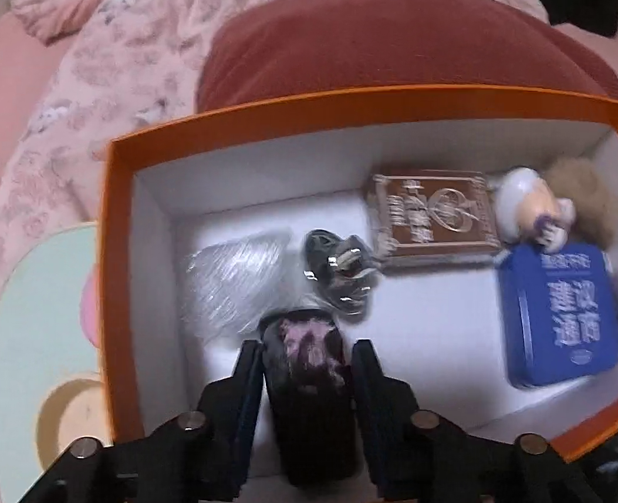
| nearest to cam (point (371, 368)|point (495, 285)) | point (371, 368) |
| point (191, 349) depth estimate | 5.9 inches |
| point (297, 231)/point (311, 336) farther from lens | point (297, 231) |
| closer: point (310, 371) or point (171, 191) | point (310, 371) |
| true distance point (495, 285) to point (311, 336) | 3.9 inches |
